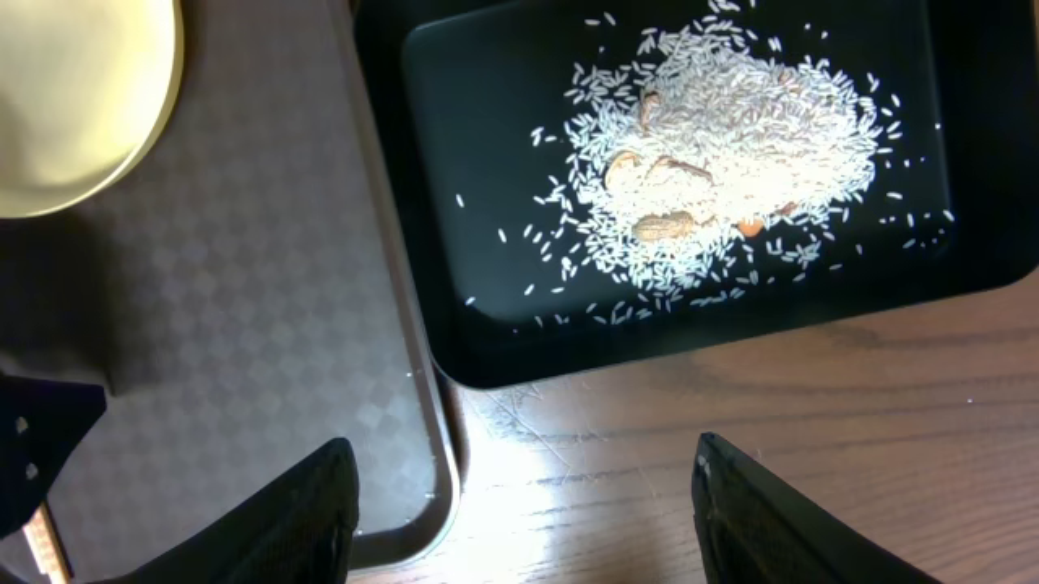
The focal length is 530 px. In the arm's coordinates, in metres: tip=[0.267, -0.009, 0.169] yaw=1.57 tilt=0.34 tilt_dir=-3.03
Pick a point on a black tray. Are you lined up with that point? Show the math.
Black tray: at (466, 59)
Spot straight below the gripper: (530, 326)
Gap right in the picture ≈ -0.032 m
Gap up in the picture ≈ 0.133 m
Picture right, in the arm's axes = (cos(yaw), sin(yaw)) = (cos(1.57), sin(1.57)) = (0.001, 1.000)
Picture up, in the arm's axes = (-sin(yaw), cos(yaw)) = (-1.000, 0.001)
Move = gap right × picture right + gap up × picture up = -0.032 × (0.001, 1.000) + 0.133 × (-1.000, 0.001) = (-0.133, -0.032) m
New position = tip + move = (0.267, -0.009) + (-0.133, -0.032) = (0.134, -0.041) m
Distance to move = √((-0.133)² + (-0.032)²) = 0.137 m
Lined up (within 0.02 m)? 0.137 ≥ 0.02, so no
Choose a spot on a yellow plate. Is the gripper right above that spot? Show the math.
Yellow plate: at (91, 51)
Spot straight below the gripper: (530, 326)
Gap right in the picture ≈ -0.224 m
Gap up in the picture ≈ 0.140 m
Picture right, in the arm's axes = (cos(yaw), sin(yaw)) = (cos(1.57), sin(1.57)) = (0.001, 1.000)
Picture up, in the arm's axes = (-sin(yaw), cos(yaw)) = (-1.000, 0.001)
Move = gap right × picture right + gap up × picture up = -0.224 × (0.001, 1.000) + 0.140 × (-1.000, 0.001) = (-0.140, -0.224) m
New position = tip + move = (0.267, -0.009) + (-0.140, -0.224) = (0.127, -0.233) m
Distance to move = √((-0.140)² + (-0.224)²) = 0.264 m
Lined up (within 0.02 m)? 0.264 ≥ 0.02, so no
